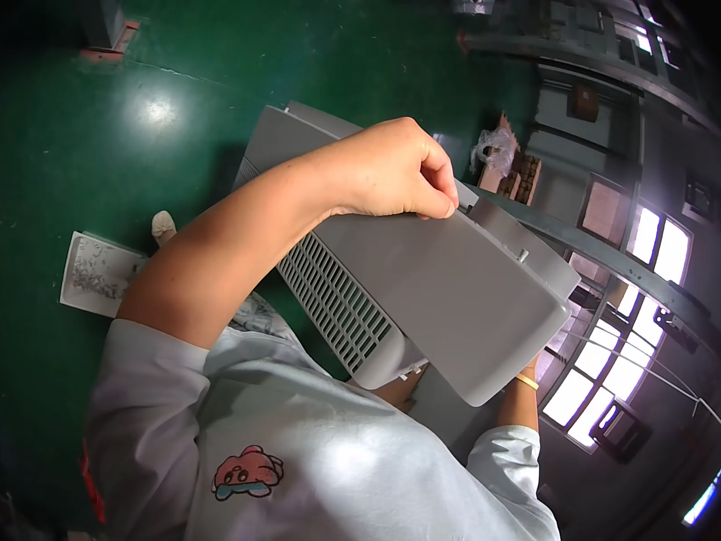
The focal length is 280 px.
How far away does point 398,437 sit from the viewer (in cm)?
22.3

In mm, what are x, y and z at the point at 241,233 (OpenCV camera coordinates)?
(-68, -22, 149)

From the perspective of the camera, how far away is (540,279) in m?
0.191

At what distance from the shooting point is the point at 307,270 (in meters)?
0.350

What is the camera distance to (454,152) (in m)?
2.222

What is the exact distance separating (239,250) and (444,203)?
147 mm

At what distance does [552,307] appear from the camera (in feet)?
0.546

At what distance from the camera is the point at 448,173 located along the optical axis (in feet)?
0.667

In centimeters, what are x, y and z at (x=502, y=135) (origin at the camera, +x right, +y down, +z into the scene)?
(130.9, -123.6, 207.1)

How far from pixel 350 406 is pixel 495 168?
2.721 m

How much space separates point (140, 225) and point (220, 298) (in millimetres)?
951

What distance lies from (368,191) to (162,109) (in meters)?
1.003

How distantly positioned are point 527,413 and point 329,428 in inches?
14.33

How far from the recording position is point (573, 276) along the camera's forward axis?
186 millimetres

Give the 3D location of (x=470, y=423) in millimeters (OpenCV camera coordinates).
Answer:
(976, 1301, 1997)

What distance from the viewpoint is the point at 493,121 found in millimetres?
2279

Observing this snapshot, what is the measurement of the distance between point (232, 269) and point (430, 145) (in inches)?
6.36

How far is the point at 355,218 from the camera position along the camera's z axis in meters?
0.291
